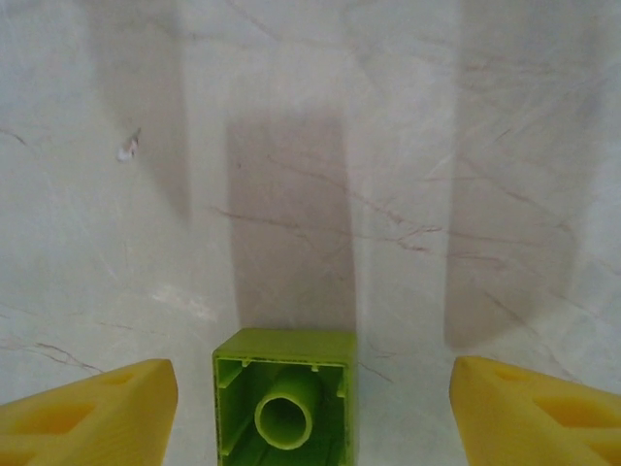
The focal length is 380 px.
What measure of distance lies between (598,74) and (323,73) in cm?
6.4

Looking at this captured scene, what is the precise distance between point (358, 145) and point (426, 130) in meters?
0.017

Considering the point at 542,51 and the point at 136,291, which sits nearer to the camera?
the point at 542,51

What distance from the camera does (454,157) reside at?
0.094 metres

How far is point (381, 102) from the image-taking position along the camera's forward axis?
0.097 metres

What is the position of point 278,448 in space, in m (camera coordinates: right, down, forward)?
(-0.006, 0.048, 0.085)

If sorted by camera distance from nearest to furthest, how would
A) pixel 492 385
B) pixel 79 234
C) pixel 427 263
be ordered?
pixel 492 385 → pixel 427 263 → pixel 79 234

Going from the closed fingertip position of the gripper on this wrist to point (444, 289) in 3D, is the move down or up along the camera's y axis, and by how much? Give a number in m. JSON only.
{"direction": "up", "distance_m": 0.021}

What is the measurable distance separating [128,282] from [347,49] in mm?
92

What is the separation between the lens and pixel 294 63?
0.101m

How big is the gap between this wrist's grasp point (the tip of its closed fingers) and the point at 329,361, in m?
0.012

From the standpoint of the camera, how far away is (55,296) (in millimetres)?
122

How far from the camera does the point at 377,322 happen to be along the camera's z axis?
0.101 metres

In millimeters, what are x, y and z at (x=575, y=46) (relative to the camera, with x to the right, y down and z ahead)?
(62, -43, 87)

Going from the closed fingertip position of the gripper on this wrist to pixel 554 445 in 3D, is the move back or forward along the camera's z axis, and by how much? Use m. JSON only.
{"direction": "back", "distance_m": 0.037}

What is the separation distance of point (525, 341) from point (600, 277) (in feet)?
0.075

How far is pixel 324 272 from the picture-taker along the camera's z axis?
0.339ft

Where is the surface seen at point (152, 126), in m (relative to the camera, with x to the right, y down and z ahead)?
(-0.045, -0.032, 0.111)

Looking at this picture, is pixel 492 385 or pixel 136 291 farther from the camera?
pixel 136 291

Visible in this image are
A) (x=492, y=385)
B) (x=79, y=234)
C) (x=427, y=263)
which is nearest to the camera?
(x=492, y=385)

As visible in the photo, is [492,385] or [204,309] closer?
[492,385]

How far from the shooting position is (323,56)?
0.326 feet

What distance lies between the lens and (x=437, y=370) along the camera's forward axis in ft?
0.324

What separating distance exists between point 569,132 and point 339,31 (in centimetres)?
6.1

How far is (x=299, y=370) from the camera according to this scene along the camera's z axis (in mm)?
94

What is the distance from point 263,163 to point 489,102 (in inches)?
2.32

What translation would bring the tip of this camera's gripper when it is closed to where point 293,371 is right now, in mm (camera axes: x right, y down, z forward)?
(-5, -1, 1)
